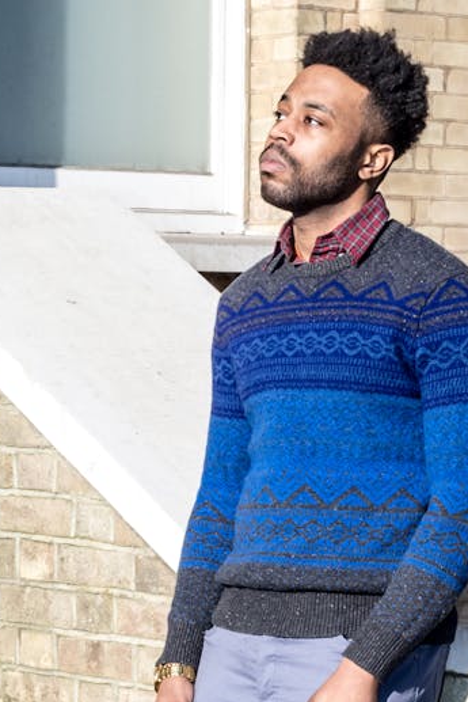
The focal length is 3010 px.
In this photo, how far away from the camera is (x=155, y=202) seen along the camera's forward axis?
11.7m

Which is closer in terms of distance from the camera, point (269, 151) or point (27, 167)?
point (269, 151)

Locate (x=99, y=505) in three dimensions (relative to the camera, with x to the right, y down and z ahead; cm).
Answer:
(-34, 39, 758)

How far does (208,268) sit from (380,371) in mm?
6176

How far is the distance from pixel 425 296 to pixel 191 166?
7050mm

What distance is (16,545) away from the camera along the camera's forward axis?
314 inches

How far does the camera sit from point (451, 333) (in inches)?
197

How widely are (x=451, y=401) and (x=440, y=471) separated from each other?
4.6 inches

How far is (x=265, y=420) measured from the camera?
206 inches

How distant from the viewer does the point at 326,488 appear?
506cm

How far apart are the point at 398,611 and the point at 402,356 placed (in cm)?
45

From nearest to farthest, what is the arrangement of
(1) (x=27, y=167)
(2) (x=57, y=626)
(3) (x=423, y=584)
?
(3) (x=423, y=584), (2) (x=57, y=626), (1) (x=27, y=167)

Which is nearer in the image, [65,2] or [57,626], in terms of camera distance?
[57,626]

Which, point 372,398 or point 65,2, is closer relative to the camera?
point 372,398

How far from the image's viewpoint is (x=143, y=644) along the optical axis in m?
7.39

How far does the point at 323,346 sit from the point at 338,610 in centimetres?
45

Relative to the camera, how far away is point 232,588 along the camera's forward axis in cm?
527

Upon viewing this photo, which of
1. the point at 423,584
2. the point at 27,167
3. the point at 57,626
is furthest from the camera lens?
the point at 27,167

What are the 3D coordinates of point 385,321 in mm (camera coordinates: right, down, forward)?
(256, -50, 5063)

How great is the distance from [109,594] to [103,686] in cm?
24

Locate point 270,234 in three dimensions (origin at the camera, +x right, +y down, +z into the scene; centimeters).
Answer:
(14, -46, 1179)

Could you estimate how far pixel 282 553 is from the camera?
510cm

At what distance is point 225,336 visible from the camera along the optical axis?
5.43 meters
